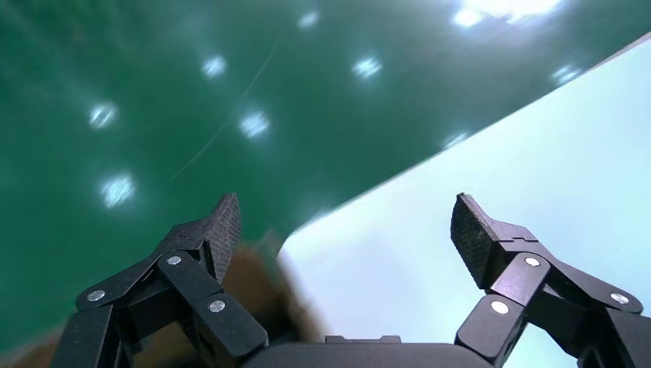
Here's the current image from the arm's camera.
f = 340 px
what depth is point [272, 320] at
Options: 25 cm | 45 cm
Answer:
45 cm
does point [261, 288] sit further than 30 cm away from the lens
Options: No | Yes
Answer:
Yes
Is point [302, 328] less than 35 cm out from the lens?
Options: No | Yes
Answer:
No
